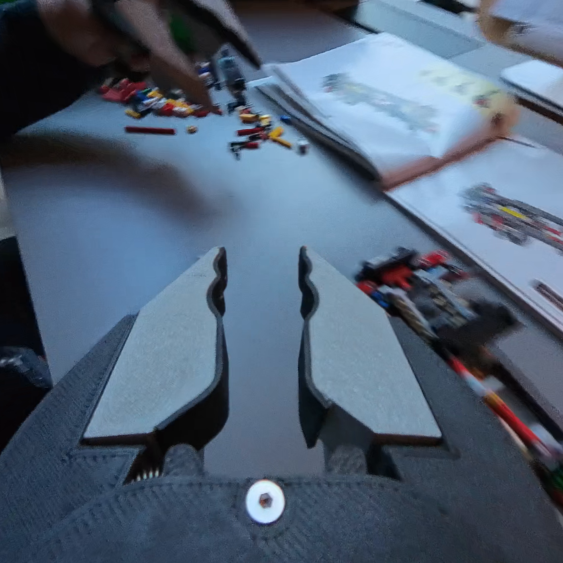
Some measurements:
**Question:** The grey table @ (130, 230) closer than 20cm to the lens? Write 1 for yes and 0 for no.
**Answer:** 0

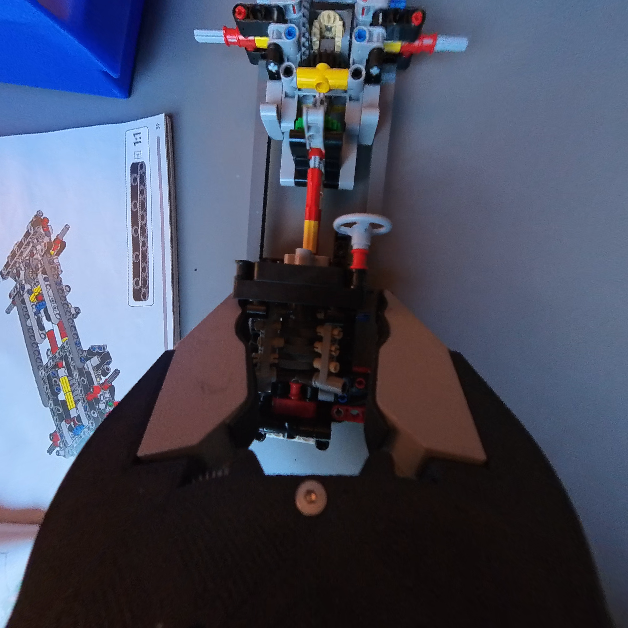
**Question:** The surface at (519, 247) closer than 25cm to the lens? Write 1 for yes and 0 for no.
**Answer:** 1

